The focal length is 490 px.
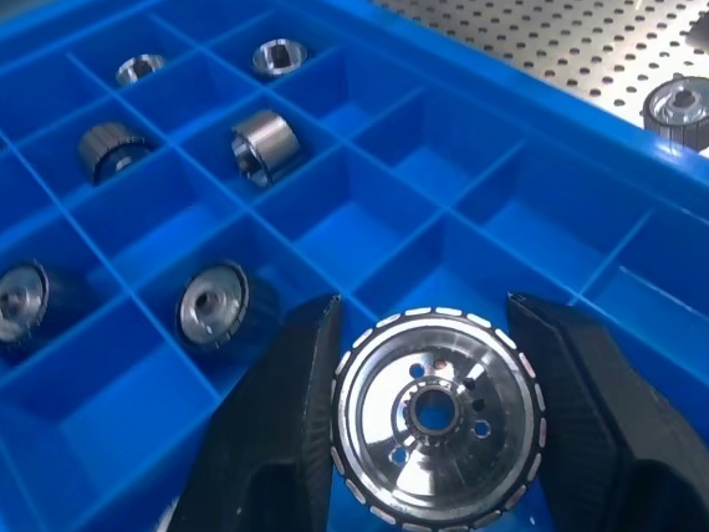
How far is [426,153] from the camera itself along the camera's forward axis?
24.4cm

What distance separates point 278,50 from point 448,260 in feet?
0.521

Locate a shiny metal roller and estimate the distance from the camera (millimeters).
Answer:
[434, 404], 87 millimeters

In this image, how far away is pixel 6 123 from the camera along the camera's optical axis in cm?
25.8

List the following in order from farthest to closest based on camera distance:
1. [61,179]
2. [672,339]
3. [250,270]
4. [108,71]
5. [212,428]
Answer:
[108,71] → [61,179] → [250,270] → [672,339] → [212,428]

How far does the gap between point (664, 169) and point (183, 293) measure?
0.176 m

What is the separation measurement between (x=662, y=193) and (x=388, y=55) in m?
0.135

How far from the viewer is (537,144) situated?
0.193 m

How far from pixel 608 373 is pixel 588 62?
29.2cm

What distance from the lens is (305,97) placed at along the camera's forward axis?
0.825 ft

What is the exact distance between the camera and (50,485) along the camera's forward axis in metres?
0.143

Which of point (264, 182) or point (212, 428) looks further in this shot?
point (264, 182)

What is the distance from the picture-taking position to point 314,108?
258 millimetres

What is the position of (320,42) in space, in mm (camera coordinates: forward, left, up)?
(262, 18, 120)

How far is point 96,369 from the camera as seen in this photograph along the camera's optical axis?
0.592ft

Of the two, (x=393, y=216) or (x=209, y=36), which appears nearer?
(x=393, y=216)

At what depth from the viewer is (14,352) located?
0.184 m

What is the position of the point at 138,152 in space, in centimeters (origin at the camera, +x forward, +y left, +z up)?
(22.9, 10.0, 5.3)
